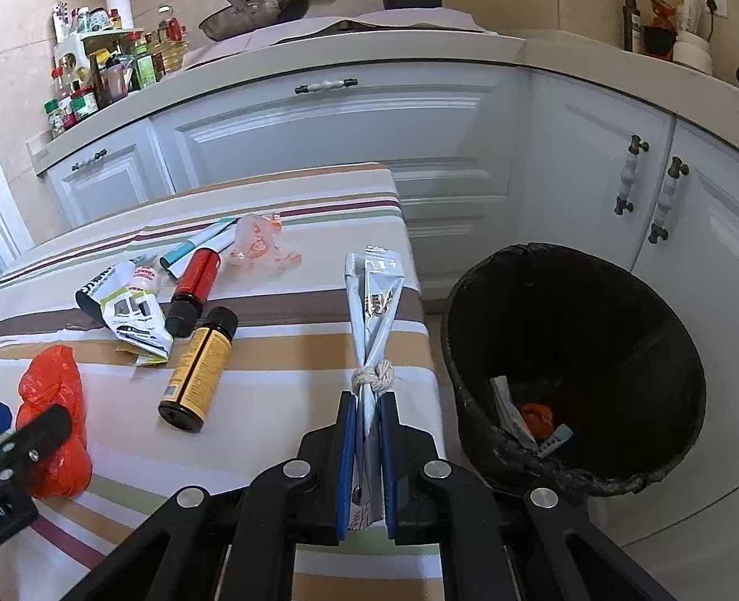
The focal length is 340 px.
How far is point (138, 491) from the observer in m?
0.117

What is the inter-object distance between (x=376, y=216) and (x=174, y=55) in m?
0.960

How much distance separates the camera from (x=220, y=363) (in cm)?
16.4

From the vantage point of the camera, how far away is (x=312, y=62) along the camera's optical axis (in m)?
0.523

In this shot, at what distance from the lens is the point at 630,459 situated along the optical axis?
0.250 metres

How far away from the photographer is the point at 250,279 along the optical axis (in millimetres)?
233

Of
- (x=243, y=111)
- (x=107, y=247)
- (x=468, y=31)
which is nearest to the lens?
(x=107, y=247)

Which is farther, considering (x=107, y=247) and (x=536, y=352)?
(x=536, y=352)

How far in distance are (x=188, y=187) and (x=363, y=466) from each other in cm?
78.6

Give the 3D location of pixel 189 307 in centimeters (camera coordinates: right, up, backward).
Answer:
(-11.1, -0.3, -19.1)

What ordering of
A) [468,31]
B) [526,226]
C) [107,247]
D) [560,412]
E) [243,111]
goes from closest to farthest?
1. [107,247]
2. [560,412]
3. [468,31]
4. [243,111]
5. [526,226]

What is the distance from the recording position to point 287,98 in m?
0.578

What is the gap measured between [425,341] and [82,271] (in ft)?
1.249

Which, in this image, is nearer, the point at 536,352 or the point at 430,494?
the point at 430,494

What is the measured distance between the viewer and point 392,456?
82 millimetres

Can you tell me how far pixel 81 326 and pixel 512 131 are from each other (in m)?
0.800

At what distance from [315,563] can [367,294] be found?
111 millimetres

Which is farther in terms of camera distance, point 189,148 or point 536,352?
point 189,148

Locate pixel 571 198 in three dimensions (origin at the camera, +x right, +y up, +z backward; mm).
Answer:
(366, 190, -528)

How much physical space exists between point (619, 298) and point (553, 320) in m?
0.090

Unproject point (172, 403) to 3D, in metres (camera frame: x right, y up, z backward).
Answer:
(-0.090, -0.046, -0.133)

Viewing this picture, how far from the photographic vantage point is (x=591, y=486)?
15.7 centimetres

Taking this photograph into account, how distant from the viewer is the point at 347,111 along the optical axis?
0.610 meters
